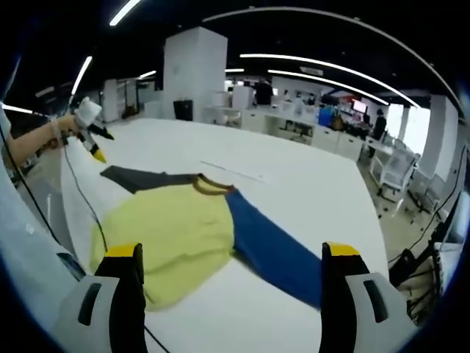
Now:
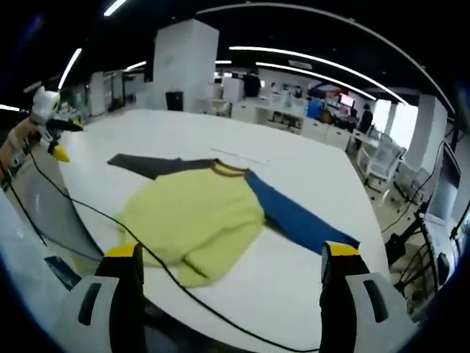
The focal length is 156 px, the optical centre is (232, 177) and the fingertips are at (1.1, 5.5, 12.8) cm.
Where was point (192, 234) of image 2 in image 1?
[150, 257]
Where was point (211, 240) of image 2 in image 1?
[167, 266]
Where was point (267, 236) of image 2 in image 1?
[233, 268]
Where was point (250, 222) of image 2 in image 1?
[216, 250]
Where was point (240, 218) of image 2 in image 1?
[206, 245]
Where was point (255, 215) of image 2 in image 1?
[226, 242]
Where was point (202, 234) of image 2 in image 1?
[160, 259]
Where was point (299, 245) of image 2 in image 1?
[266, 281]
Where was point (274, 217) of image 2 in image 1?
[243, 247]
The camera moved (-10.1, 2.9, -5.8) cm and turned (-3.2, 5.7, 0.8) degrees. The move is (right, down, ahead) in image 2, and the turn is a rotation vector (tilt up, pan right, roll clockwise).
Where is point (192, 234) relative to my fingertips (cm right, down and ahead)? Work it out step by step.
In image 1: (150, 257)
Lens distortion: too large to triangulate
Estimated depth ≈ 29.6 cm
Right of the camera ≈ -8.2 cm
Down from the camera ≈ 11.7 cm
From the fingertips = (right, down, depth) - fingertips = (-8.2, 11.7, 29.6) - (1.1, 5.5, 12.8) = (-9.3, 6.2, 16.8) cm
Would the fingertips close on that exact spot? no
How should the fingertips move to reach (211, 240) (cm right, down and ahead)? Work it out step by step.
In image 1: (167, 266)
Lens distortion: too large to triangulate
Estimated depth ≈ 29.8 cm
Right of the camera ≈ -4.3 cm
Down from the camera ≈ 12.9 cm
From the fingertips = (right, down, depth) - fingertips = (-4.3, 12.9, 29.8) - (1.1, 5.5, 12.8) = (-5.4, 7.4, 17.0) cm
Would the fingertips close on that exact spot? no
